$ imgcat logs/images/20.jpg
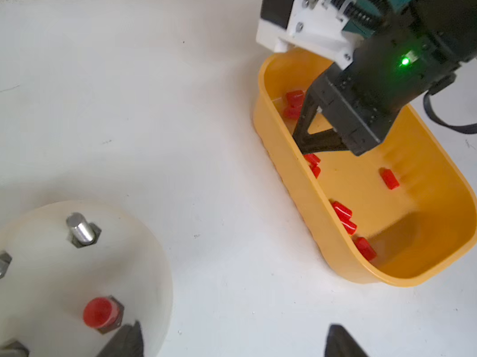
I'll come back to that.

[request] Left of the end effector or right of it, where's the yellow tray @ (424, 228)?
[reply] right
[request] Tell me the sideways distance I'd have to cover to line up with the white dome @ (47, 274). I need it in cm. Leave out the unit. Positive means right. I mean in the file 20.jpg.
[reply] -8.7
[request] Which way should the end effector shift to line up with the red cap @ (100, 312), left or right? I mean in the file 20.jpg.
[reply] left
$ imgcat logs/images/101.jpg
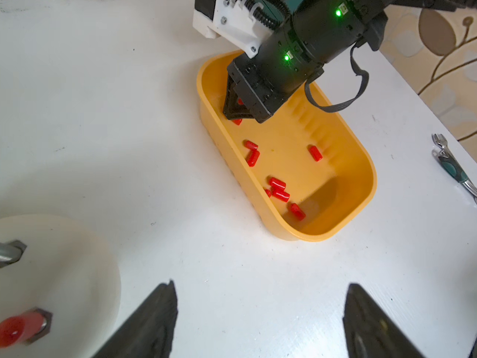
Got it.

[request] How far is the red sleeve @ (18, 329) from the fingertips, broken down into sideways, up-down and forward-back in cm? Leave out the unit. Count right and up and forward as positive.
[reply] [-11.2, -3.0, 0.6]
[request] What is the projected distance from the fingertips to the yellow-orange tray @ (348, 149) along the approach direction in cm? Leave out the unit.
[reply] 24.8
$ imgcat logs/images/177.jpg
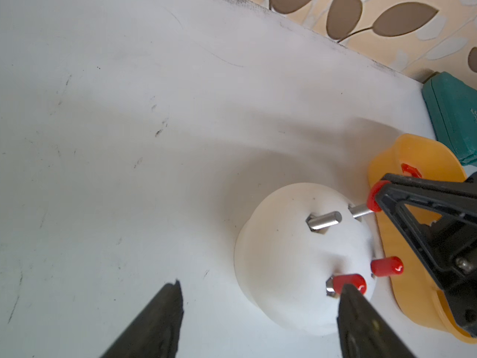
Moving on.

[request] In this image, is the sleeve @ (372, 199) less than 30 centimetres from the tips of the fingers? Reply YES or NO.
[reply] YES
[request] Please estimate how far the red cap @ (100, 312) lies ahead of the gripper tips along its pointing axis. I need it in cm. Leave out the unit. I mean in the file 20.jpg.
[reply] 2.4
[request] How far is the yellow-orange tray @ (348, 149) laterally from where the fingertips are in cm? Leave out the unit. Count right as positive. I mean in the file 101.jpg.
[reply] 12.2
